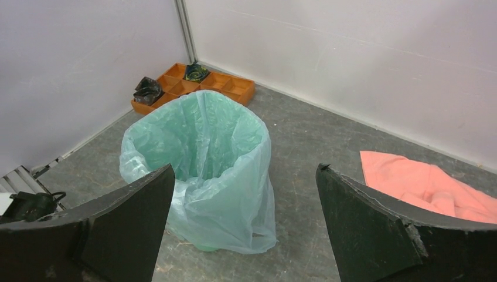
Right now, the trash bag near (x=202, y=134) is 15.6 inches from the gripper tips.
